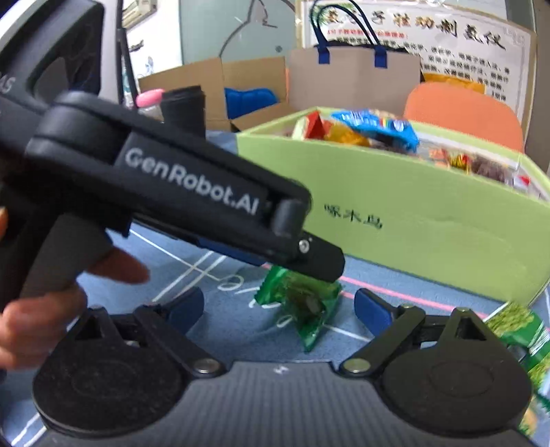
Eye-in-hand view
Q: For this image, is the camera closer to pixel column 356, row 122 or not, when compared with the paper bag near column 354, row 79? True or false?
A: True
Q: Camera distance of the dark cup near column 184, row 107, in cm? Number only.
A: 37
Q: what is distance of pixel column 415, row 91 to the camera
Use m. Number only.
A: 0.53
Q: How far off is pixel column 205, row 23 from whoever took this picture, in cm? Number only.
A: 105
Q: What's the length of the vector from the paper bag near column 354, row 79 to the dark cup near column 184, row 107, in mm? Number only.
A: 543
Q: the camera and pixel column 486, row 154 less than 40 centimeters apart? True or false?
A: True
